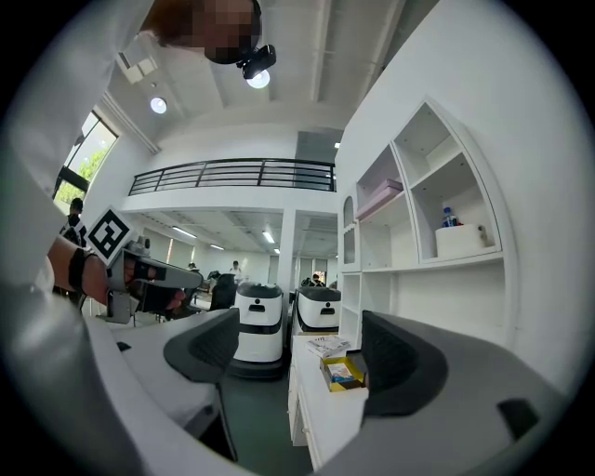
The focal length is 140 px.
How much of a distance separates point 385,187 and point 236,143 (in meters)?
4.29

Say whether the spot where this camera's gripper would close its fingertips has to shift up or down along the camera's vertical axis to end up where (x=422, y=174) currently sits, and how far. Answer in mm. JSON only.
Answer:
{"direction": "up", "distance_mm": 375}

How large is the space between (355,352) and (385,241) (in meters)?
0.72

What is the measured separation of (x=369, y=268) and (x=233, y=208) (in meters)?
2.56

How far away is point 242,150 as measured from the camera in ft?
10.84

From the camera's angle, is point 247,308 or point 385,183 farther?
point 247,308

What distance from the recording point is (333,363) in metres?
0.55

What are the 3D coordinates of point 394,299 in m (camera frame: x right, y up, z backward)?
(0.656, -0.416, -0.802)

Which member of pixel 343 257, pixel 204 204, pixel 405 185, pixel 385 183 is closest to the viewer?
pixel 405 185

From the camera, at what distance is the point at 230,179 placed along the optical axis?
280.7 cm

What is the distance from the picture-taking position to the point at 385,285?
0.80m

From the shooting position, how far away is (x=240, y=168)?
2.92 meters

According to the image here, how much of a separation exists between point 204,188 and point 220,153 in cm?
145.8

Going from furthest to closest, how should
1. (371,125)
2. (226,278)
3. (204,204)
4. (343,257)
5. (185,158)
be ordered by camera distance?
(185,158)
(204,204)
(226,278)
(371,125)
(343,257)

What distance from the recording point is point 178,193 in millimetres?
2494

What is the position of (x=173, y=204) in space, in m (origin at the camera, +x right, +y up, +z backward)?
(-2.769, 0.773, -2.441)

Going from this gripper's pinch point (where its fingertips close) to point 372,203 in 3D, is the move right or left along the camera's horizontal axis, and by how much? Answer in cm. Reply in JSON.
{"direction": "right", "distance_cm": 40.4}

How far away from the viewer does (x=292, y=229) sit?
2415mm

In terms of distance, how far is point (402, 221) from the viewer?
0.78m

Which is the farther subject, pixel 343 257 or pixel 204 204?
pixel 204 204

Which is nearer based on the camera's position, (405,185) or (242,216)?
(405,185)

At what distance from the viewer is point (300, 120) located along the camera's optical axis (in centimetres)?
309.9

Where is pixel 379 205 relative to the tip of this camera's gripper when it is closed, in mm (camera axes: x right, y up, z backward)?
(434, 227, -558)

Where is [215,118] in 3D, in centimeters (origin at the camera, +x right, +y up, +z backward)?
(-229.4, 332.3, -279.9)

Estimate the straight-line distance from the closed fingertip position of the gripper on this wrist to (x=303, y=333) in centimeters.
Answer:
133.5

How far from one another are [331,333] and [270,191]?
245.7 centimetres

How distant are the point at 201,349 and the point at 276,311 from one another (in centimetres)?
157.9
